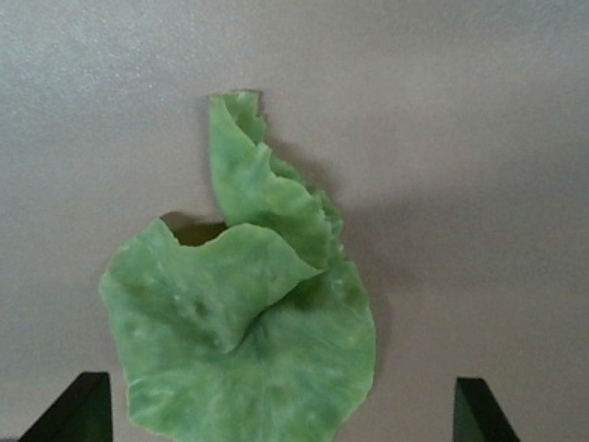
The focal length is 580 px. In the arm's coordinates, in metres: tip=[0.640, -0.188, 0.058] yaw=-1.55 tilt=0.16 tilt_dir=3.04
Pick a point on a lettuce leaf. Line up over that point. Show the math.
Lettuce leaf: pixel (242, 326)
Where the gripper would land: (295, 316)
Error right in the picture ≈ -0.020 m
Error up in the picture ≈ -0.003 m
Picture right, in the arm's axes = (cos(yaw), sin(yaw)) = (cos(-1.55), sin(-1.55)) = (0.021, -1.000)
Picture up, in the arm's axes = (-sin(yaw), cos(yaw)) = (1.000, 0.021)
Move = error right × picture right + error up × picture up = -0.020 × (0.021, -1.000) + (-0.003) × (1.000, 0.021) = (-0.003, 0.020) m
Target = tip + move = (0.640, -0.188) + (-0.003, 0.020) = (0.637, -0.168) m
Length of the move = √((-0.003)² + 0.020²) = 0.02022 m
Already lined up (within 0.02 m)? 0.02022 ≥ 0.02, so no
